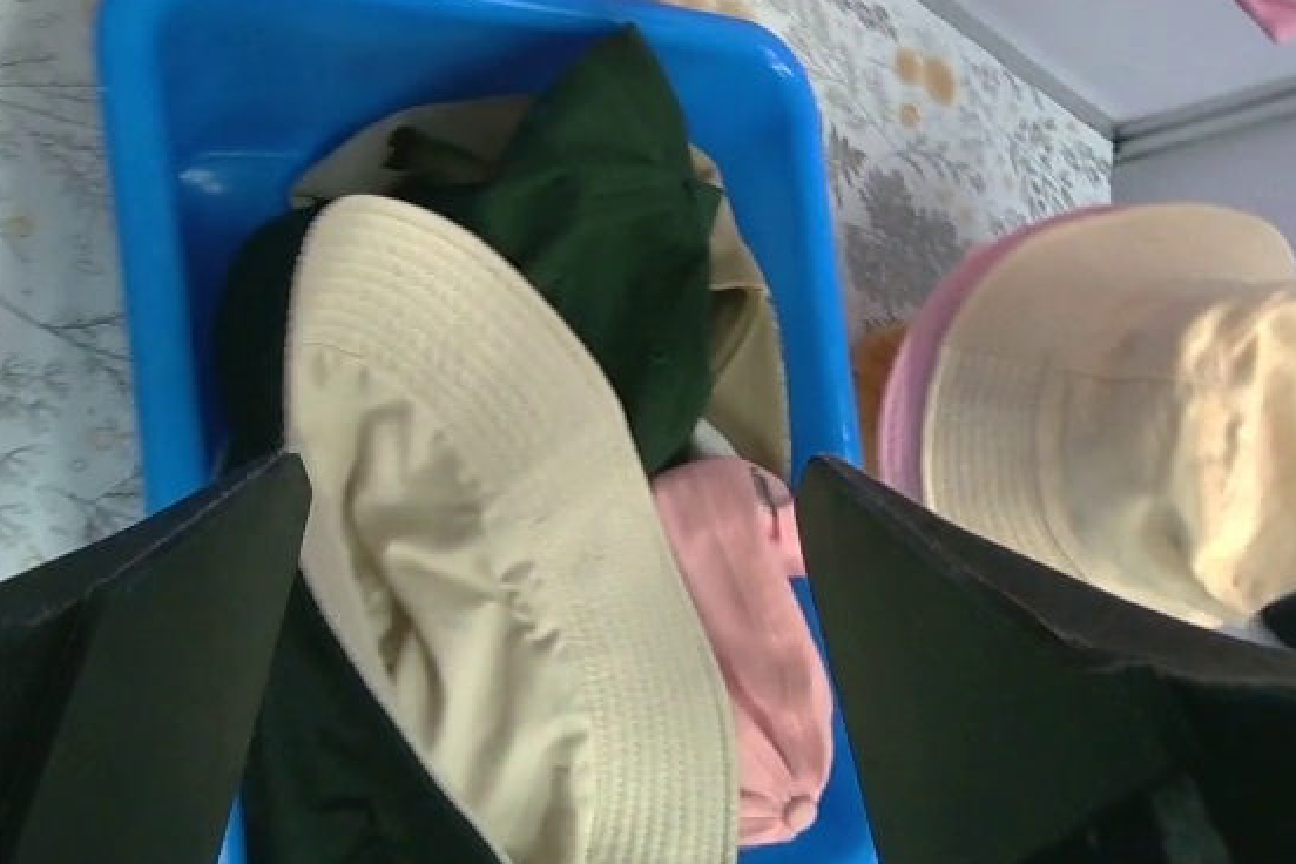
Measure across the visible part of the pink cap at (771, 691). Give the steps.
Physical span ≈ 15.2 cm
Edge pixels: (714, 460), (805, 827)
Span in the image = √((805 - 714)² + (827 - 460)²) = 378 px
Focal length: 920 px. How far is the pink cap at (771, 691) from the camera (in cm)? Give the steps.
Depth = focal length × physical span / span in the image = 920 × 15.2 / 378 = 37.0 cm
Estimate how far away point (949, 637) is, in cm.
9.3
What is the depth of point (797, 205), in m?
0.43
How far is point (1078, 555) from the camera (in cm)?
44.4
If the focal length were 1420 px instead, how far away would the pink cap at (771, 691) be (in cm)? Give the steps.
Depth = focal length × physical span / span in the image = 1420 × 15.2 / 378 = 57.1 cm
